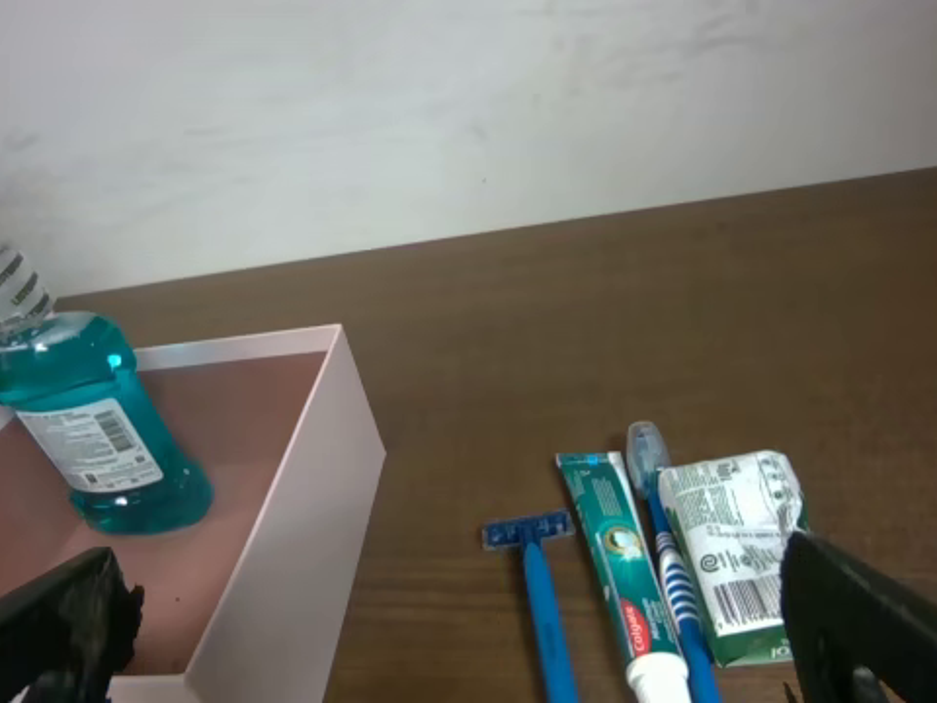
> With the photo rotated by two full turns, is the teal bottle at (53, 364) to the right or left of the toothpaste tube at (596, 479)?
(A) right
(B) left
(B) left
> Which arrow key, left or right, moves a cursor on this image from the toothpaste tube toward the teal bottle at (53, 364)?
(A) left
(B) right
(A) left
